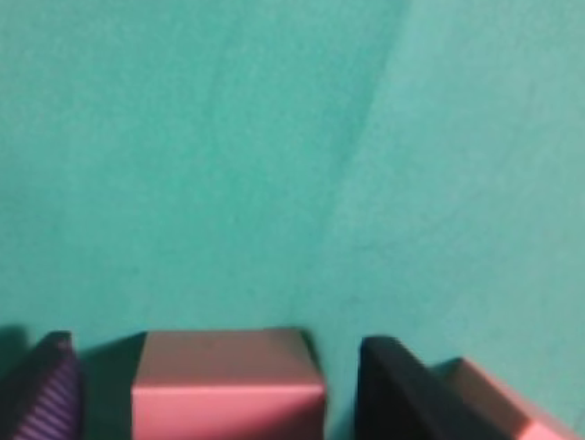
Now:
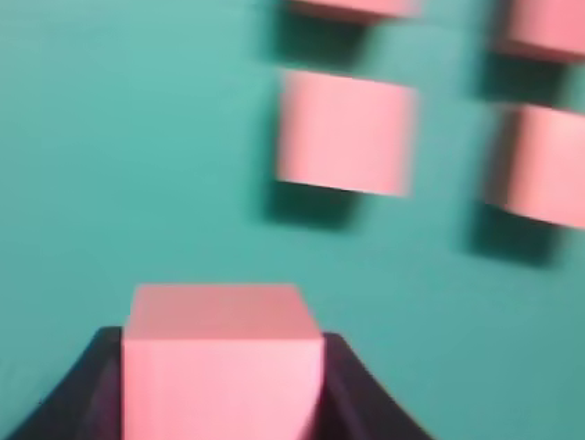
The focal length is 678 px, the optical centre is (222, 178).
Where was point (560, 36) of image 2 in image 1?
out of view
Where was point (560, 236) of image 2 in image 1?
out of view
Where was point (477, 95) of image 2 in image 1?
out of view
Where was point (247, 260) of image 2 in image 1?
out of view
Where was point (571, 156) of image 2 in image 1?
out of view
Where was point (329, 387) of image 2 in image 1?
on the gripper
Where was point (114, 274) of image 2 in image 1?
out of view
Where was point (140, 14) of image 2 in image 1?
out of view
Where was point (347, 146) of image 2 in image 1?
out of view
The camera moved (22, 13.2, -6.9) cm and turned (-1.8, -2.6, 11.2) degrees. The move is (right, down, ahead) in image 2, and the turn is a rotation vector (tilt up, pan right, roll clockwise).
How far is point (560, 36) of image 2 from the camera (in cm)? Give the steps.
In image 1: out of view, so can't triangulate
Estimated depth ≈ 18.7 cm
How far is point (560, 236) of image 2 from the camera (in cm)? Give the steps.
In image 1: out of view, so can't triangulate
Estimated depth ≈ 22.3 cm
